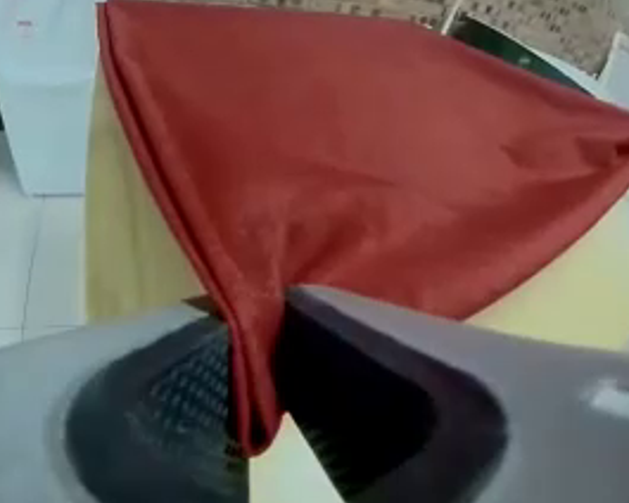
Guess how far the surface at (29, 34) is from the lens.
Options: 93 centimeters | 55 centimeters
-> 55 centimeters
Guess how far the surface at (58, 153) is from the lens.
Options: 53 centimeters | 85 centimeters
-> 85 centimeters
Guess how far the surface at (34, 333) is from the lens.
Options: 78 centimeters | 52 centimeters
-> 78 centimeters
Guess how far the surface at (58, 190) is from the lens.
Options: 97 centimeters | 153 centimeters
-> 97 centimeters
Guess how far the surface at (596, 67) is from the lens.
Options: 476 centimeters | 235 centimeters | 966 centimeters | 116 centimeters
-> 235 centimeters
